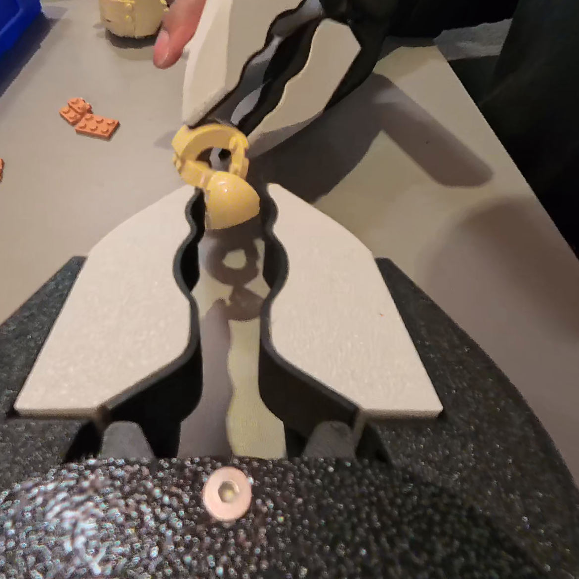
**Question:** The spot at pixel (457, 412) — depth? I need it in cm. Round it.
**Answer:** Roughly 7 centimetres.

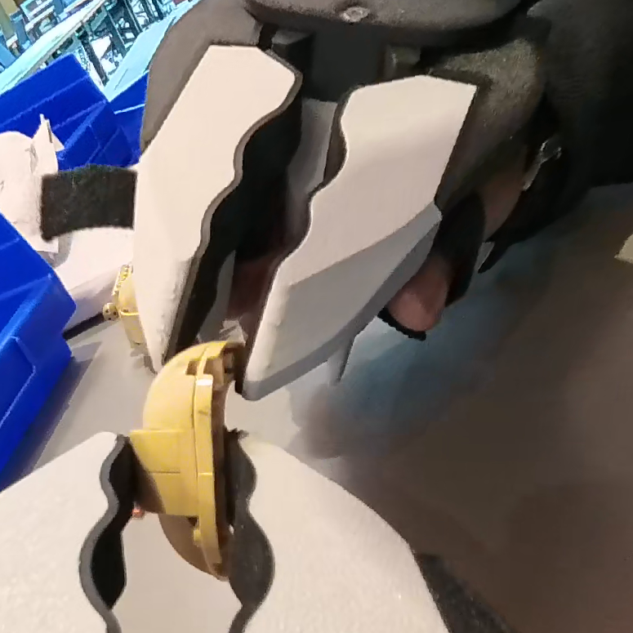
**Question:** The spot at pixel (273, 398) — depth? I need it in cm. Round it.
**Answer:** Roughly 29 centimetres.

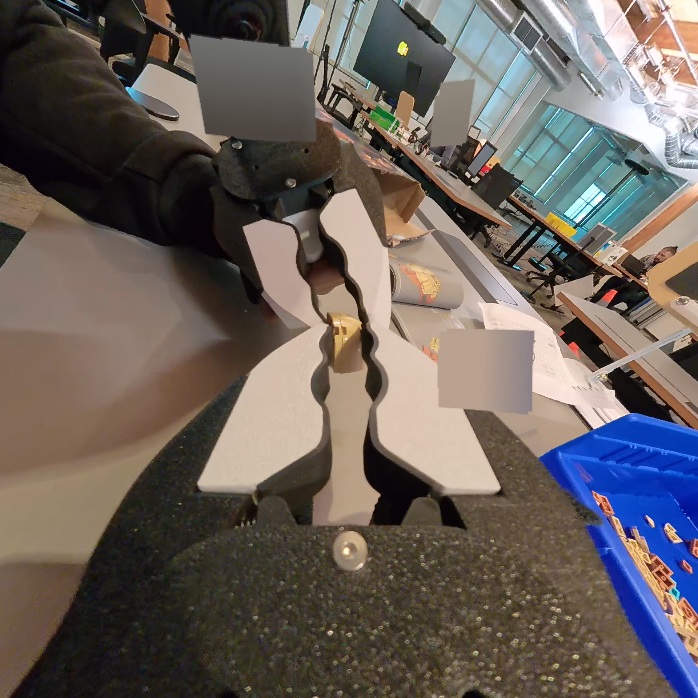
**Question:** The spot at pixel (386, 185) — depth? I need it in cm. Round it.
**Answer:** Roughly 57 centimetres.

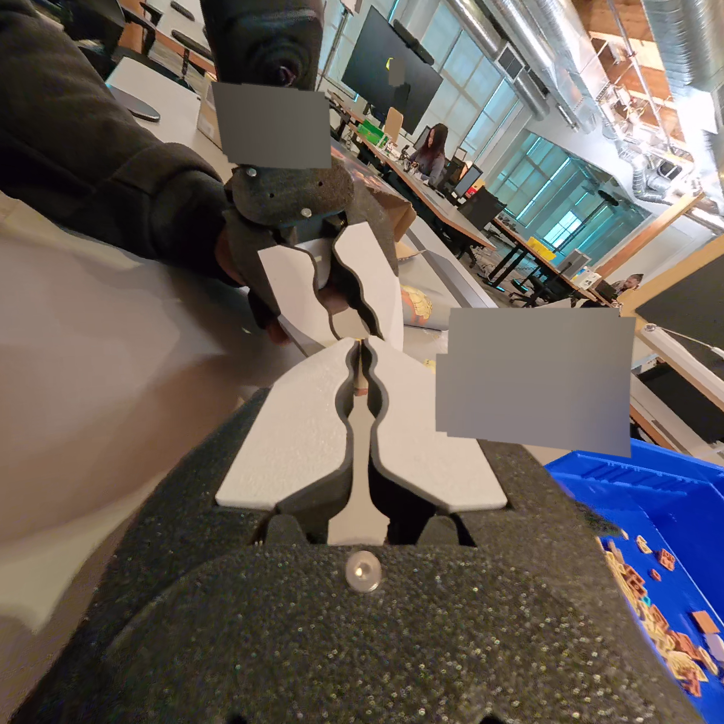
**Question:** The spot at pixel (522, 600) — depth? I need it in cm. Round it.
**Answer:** Roughly 5 centimetres.

